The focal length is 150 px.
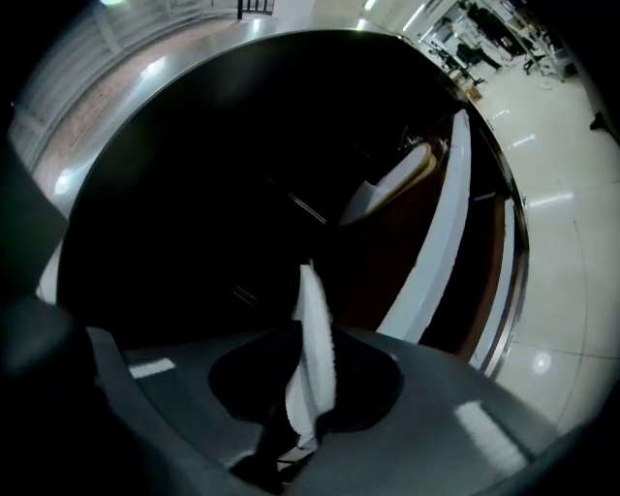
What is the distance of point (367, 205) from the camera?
0.907 ft

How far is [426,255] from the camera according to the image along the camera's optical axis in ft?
0.37

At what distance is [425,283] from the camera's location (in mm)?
105

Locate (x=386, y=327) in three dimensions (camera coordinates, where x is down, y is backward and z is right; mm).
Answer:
(65, -103, 60)

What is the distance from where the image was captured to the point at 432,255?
0.360 ft

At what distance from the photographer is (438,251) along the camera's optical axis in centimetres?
10.9

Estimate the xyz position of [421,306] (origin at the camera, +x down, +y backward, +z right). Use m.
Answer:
(0.049, -0.100, 0.091)

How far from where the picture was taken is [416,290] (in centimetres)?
10.6

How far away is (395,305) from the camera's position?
107mm

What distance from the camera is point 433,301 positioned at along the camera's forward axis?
98 mm

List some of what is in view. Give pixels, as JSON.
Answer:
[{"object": "slipper", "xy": [312, 349]}]

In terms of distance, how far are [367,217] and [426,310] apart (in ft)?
0.72
